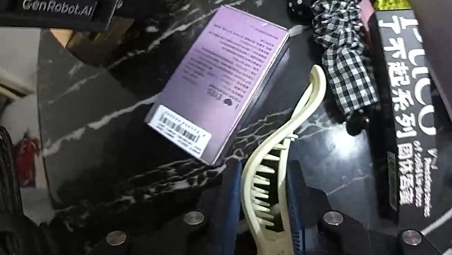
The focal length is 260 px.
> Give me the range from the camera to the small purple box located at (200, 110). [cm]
14.2 centimetres
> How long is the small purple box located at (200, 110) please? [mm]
89 millimetres
